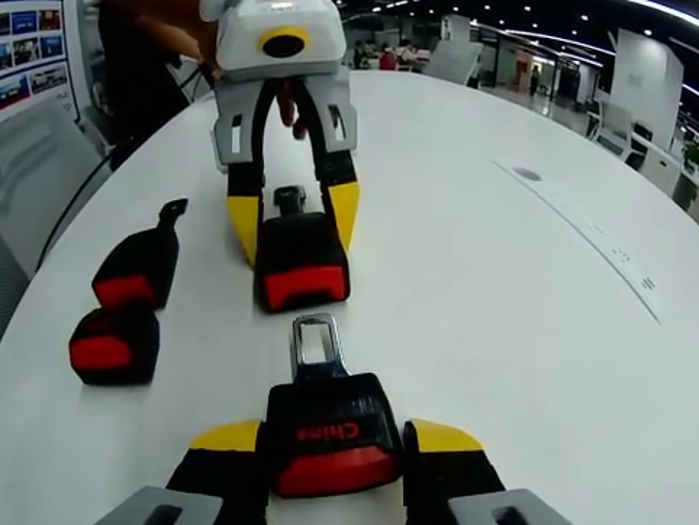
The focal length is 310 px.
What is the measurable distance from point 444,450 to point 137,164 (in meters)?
0.580

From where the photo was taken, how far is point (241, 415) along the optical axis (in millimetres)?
123

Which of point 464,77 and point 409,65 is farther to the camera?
point 409,65

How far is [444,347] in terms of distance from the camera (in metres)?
0.156

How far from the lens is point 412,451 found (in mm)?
89

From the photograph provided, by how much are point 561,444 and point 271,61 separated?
262 millimetres

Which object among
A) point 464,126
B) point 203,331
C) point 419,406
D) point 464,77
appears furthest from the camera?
point 464,77

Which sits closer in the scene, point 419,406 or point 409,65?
point 419,406

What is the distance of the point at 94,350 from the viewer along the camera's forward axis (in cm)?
11.4

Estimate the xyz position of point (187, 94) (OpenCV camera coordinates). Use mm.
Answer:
(-646, -718, 1014)

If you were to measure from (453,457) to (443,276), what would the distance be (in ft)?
0.450

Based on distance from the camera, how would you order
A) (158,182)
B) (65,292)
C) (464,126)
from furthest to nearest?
(464,126) → (158,182) → (65,292)

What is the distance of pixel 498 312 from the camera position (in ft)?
0.574

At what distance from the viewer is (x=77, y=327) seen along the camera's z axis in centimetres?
12.0

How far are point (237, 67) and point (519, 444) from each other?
9.99 inches

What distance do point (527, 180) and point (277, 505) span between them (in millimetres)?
415

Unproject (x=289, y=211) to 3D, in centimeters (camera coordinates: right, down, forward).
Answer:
(-4.8, -4.2, 24.4)

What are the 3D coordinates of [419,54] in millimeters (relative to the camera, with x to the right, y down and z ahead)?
(1357, -3850, 4624)

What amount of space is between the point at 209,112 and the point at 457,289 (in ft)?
2.683

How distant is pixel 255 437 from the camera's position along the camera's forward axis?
0.282 ft

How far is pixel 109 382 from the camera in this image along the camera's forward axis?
4.77 inches

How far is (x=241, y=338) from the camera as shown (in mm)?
158

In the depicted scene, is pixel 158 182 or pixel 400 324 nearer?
pixel 400 324
